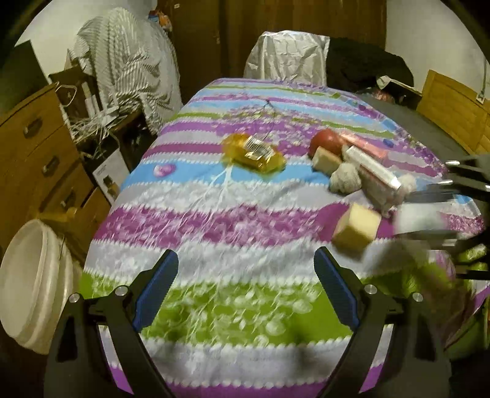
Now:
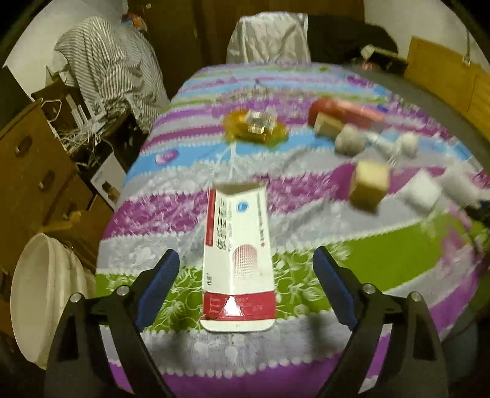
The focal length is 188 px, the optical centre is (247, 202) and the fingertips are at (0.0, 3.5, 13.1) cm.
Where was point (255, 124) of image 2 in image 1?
[253, 151]
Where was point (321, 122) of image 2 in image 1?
[319, 157]
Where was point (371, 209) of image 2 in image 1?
[354, 256]
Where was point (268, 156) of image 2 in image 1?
[261, 186]
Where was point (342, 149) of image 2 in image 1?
[336, 187]
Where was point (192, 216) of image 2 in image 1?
[177, 235]
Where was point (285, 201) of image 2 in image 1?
[267, 234]
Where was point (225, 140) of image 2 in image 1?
[222, 162]
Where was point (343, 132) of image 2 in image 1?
[340, 169]
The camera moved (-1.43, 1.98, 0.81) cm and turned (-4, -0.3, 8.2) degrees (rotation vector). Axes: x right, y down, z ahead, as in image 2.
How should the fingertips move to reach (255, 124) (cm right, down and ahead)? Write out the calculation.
Match in image 1: (253, 151)
Lens distortion: too large to triangulate
Depth: about 28.2 cm
Right of the camera: about 1.3 cm
Down from the camera: about -12.5 cm
From the fingertips = (right, down, depth) - fingertips = (1.3, -12.5, 28.2) - (0.0, 3.5, 13.1) = (1.3, -16.0, 15.1) cm
Is that point where the fingertips would close? no
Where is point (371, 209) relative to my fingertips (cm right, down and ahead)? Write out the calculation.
Match in image 1: (354, 256)
Lens distortion: too large to triangulate
Depth: about 18.2 cm
Right of the camera: about 14.3 cm
Down from the camera: about 0.8 cm
From the fingertips = (right, down, depth) - fingertips = (14.3, 0.8, 18.2) - (0.0, 3.5, 13.1) = (14.3, -2.7, 5.1) cm
Is that point where the fingertips would close? no
